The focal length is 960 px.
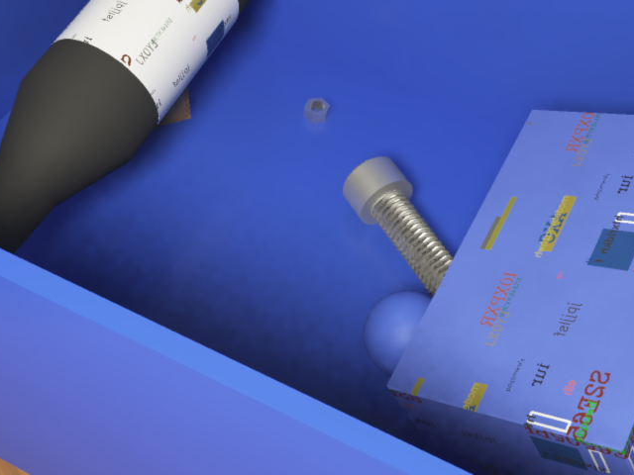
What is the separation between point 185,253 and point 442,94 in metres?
0.18

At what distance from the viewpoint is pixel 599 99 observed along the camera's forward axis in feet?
1.63

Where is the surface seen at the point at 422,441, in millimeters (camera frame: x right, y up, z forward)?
(47, -91, 423)

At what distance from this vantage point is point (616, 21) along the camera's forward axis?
0.46 m

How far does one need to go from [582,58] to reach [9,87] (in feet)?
1.00

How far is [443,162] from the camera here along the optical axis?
52.3 cm

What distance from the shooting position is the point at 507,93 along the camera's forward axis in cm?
52.4

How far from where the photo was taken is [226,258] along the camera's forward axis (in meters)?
0.48

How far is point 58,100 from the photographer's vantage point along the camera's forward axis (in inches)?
16.46

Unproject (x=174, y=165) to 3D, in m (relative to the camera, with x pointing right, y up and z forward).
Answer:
(-0.076, 0.038, 0.513)

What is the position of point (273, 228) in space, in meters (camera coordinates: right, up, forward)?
(-0.022, 0.005, 0.491)

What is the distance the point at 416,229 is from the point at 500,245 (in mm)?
77

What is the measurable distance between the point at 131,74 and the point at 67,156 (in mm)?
47

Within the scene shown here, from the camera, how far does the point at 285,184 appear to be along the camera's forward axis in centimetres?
50.9

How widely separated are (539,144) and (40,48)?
283 mm

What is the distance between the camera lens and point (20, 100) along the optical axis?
0.43 m

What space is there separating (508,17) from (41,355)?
0.30 meters

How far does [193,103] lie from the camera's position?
0.54 meters
